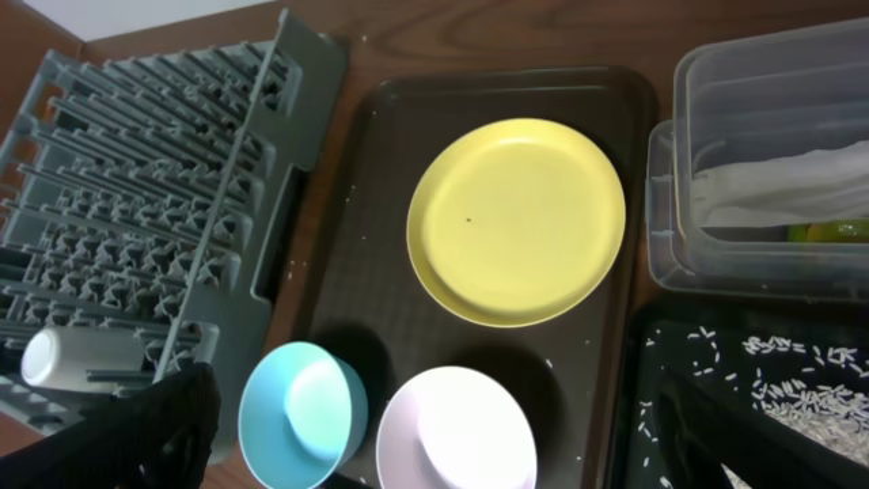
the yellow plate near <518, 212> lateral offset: Right by 0.074 meters.
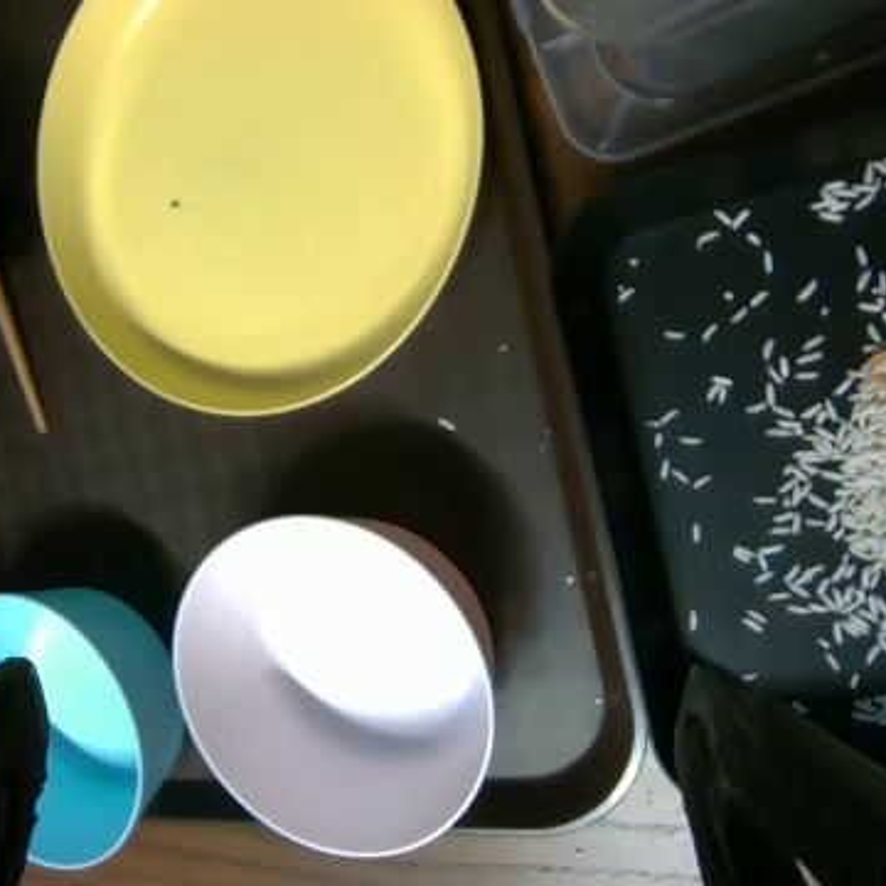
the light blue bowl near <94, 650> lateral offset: Left by 0.101 meters.
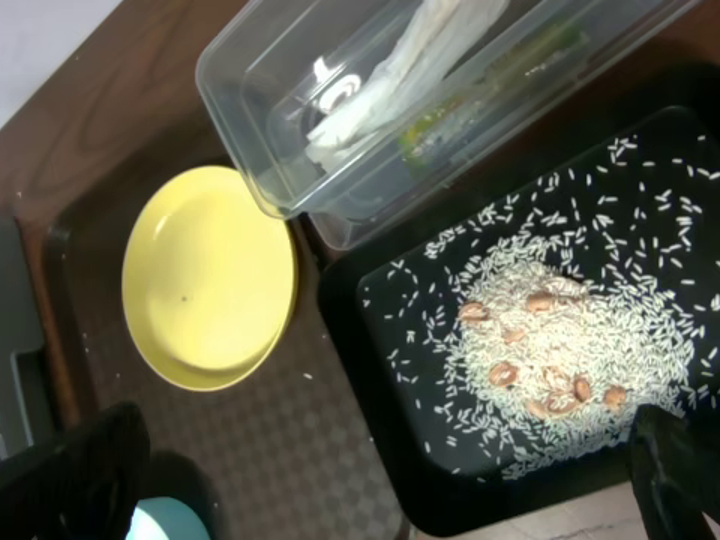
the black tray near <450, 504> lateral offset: Right by 0.045 meters.
